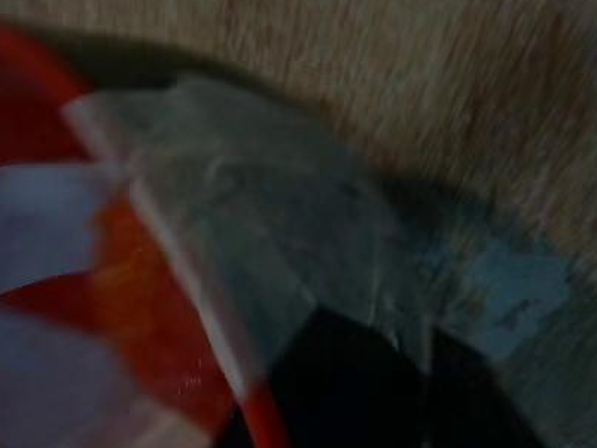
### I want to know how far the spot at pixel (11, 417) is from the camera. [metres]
0.170 metres.

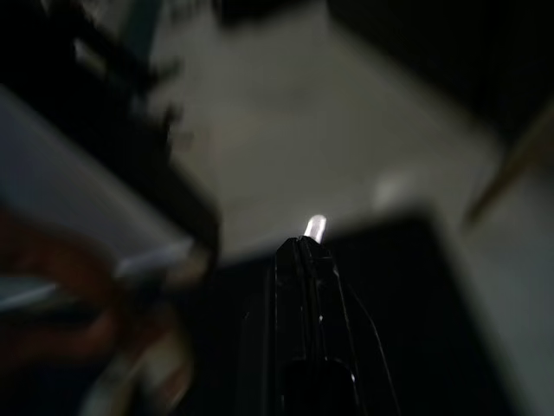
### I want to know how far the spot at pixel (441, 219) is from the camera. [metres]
0.867 metres.

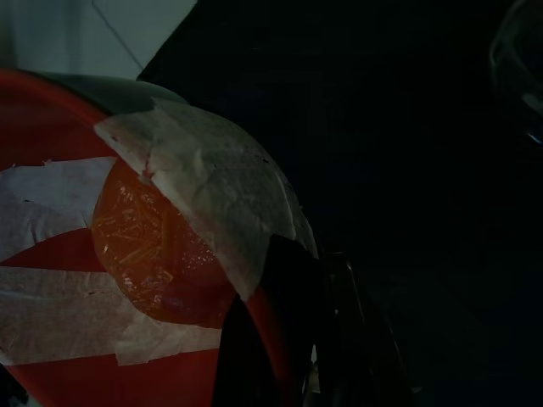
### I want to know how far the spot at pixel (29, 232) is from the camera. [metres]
0.147 metres.

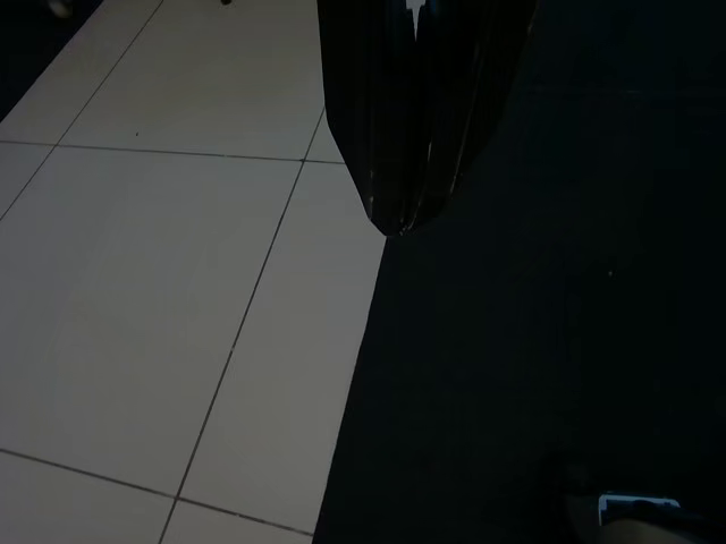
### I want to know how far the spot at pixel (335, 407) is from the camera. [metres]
0.584 metres.

